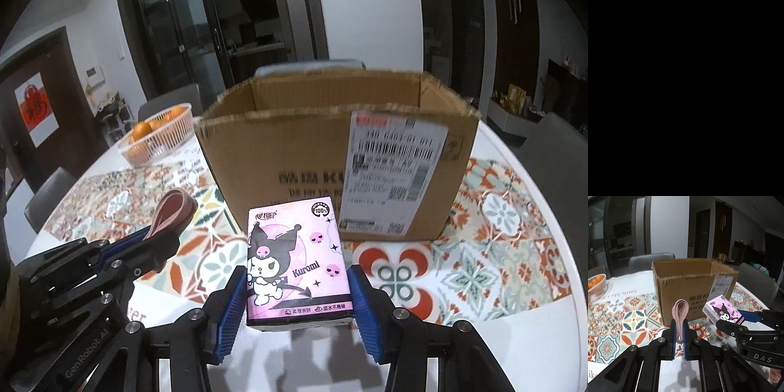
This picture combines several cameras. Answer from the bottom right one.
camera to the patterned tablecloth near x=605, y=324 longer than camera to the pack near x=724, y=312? yes
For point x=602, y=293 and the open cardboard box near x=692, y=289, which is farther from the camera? point x=602, y=293
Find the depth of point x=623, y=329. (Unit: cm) 21.9 centimetres
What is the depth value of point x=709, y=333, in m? 0.241 metres
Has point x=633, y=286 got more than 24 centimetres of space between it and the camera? yes
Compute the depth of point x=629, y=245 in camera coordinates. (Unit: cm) 245.8 centimetres
